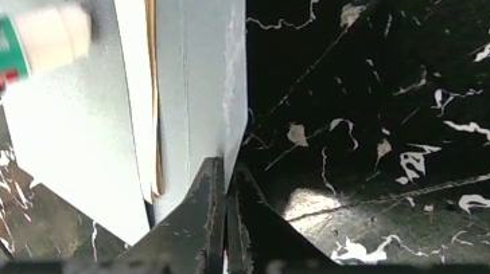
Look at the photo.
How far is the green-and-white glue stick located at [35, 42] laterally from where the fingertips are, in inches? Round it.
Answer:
2 inches left, approximately.
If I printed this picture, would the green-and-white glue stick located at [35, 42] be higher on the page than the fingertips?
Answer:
Yes.
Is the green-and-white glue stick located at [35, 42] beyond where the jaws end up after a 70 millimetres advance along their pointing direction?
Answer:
No.
